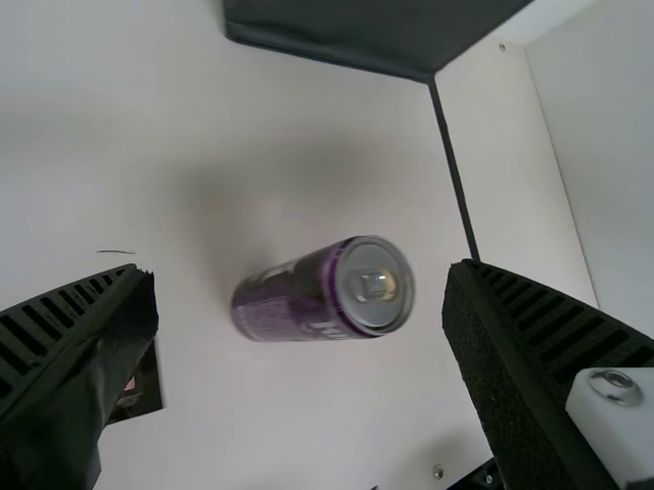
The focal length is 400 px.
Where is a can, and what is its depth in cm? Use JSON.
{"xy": [351, 290], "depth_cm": 20.7}
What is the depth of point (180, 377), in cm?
29.3
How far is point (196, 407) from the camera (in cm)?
29.5
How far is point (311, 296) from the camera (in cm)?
21.9
